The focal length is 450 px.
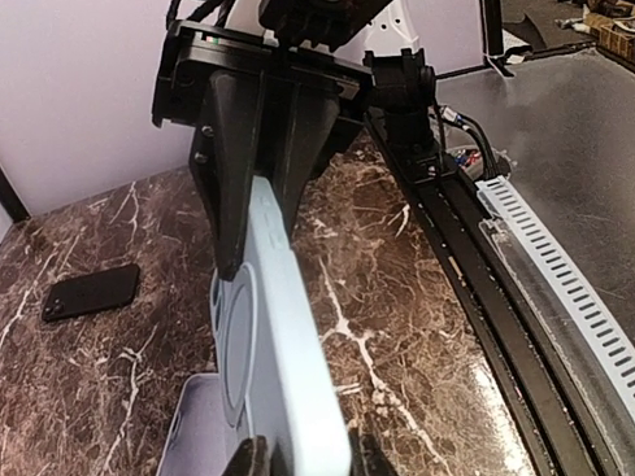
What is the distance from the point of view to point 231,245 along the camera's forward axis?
0.522 feet

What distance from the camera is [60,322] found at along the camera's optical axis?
500 mm

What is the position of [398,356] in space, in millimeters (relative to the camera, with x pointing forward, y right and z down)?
(377, 70, 103)

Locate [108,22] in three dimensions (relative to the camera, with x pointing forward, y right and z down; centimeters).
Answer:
(62.9, -34.9, -35.9)

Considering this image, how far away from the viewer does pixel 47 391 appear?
41.8 centimetres

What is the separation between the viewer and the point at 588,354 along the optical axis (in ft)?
1.06

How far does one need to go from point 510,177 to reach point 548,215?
8.4 cm

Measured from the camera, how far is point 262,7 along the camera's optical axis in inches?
5.51

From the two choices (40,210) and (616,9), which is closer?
(40,210)

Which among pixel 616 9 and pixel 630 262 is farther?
pixel 616 9

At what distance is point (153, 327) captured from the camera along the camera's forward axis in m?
0.46

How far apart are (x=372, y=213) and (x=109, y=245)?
0.38 m

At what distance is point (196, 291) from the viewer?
495 mm

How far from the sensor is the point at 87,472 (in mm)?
337

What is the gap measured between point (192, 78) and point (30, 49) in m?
0.69

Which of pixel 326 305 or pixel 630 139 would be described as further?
pixel 630 139

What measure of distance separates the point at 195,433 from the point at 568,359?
322mm
